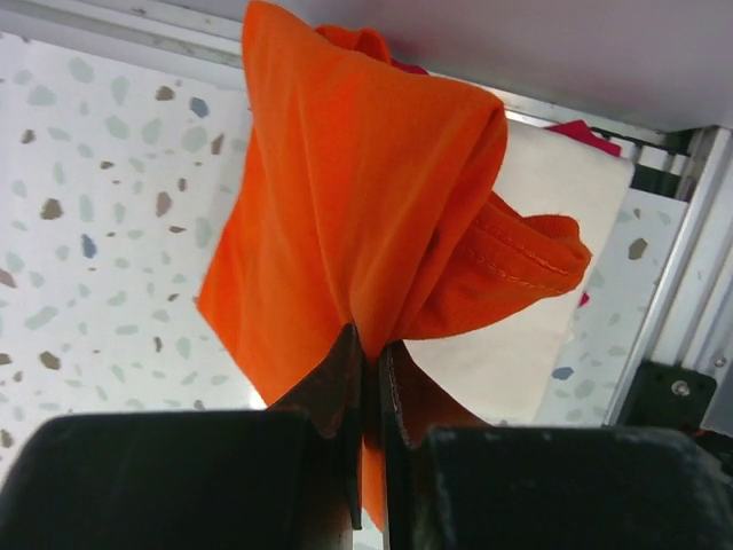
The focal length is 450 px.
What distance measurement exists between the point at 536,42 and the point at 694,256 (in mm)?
236

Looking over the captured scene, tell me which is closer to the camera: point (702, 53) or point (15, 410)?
point (702, 53)

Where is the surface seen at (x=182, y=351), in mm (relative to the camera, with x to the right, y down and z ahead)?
(-167, 60, 387)

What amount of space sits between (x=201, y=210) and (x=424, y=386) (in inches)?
12.40

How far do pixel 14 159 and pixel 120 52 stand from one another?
0.119m

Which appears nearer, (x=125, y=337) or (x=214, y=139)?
(x=214, y=139)

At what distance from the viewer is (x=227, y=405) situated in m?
0.400

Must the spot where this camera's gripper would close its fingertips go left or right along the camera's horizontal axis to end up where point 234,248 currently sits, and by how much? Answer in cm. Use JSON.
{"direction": "left", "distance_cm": 9.3}

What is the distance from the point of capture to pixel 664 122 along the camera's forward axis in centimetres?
35.2

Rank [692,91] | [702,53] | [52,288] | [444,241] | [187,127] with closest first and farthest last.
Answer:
1. [444,241]
2. [702,53]
3. [692,91]
4. [187,127]
5. [52,288]

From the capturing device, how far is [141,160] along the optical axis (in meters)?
0.349

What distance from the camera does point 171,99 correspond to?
13.34 inches

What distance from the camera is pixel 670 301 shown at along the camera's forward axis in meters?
0.384

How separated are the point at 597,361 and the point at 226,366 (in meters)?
0.326

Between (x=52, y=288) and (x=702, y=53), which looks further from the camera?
(x=52, y=288)

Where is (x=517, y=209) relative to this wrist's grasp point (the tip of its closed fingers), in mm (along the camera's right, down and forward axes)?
(100, -69, 163)

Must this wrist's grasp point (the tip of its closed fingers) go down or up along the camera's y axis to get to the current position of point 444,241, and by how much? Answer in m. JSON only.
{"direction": "up", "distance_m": 0.029}

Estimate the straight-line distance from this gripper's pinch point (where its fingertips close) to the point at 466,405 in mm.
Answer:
223

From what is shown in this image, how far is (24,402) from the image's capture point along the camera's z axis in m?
0.395

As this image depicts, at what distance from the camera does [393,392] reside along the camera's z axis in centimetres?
8.9

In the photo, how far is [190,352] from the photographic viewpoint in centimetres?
38.7

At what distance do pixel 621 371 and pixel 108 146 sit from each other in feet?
1.539

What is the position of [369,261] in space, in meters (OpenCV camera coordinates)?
(-0.002, -0.006, 0.124)

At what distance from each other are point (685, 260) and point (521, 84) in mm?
203

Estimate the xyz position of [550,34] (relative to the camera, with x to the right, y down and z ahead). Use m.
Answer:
(0.098, -0.139, 0.250)

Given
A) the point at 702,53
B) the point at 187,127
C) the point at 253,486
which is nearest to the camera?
the point at 253,486

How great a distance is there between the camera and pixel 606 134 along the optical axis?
37.0 cm
